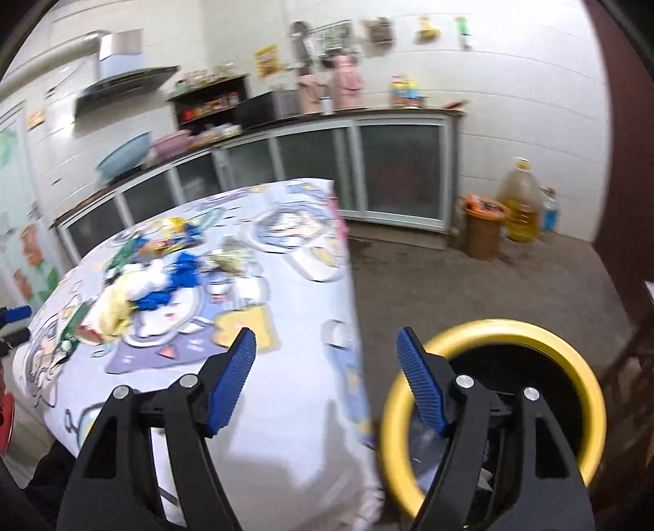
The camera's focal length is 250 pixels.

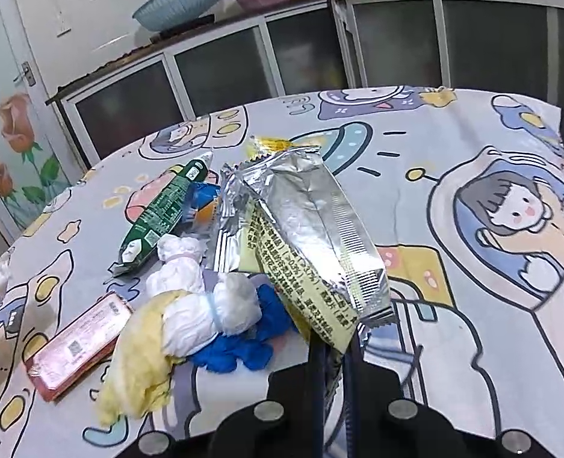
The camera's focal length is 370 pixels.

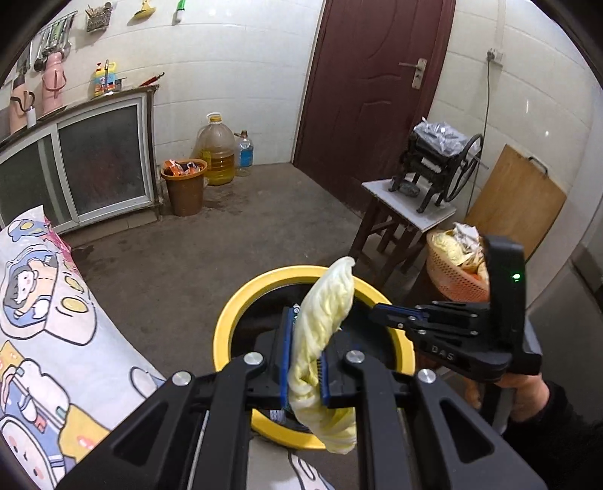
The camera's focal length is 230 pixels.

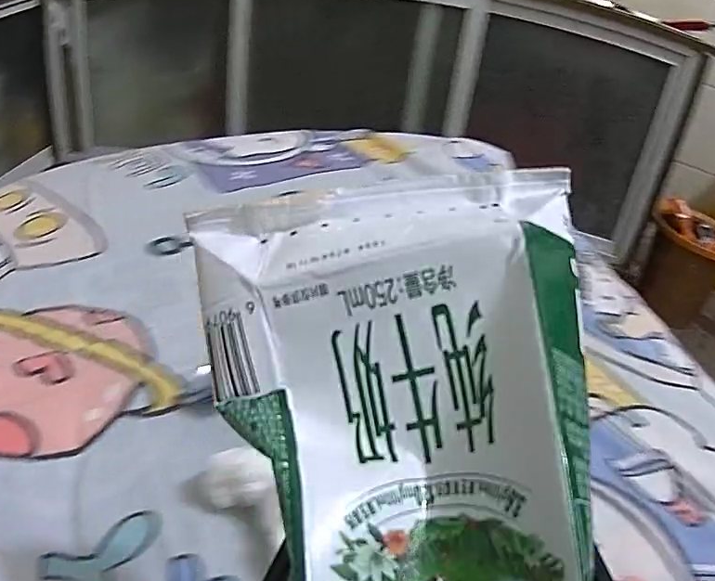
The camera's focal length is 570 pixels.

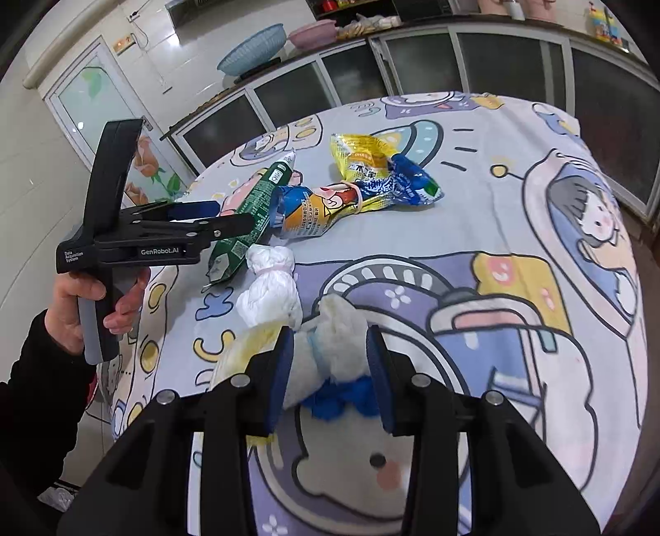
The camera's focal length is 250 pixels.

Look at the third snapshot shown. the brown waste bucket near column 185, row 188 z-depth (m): 1.071
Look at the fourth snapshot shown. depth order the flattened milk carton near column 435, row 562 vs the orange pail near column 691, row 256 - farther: orange pail
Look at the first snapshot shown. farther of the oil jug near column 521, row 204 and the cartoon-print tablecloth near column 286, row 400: oil jug
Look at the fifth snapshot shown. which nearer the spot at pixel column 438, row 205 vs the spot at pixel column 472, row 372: spot at pixel column 472, row 372
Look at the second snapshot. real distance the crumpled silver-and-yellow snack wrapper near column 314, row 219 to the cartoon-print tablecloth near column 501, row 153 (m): 0.364
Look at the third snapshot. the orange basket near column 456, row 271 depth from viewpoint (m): 0.615
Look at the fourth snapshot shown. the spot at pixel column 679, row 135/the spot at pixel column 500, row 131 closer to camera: spot at pixel column 679, row 135
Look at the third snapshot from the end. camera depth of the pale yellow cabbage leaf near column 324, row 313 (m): 0.087
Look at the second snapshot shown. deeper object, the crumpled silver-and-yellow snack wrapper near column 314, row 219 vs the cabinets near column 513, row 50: cabinets
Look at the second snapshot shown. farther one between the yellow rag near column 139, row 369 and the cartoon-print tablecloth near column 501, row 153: cartoon-print tablecloth
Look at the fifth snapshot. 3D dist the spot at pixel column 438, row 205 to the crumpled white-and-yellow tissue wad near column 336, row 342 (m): 0.165
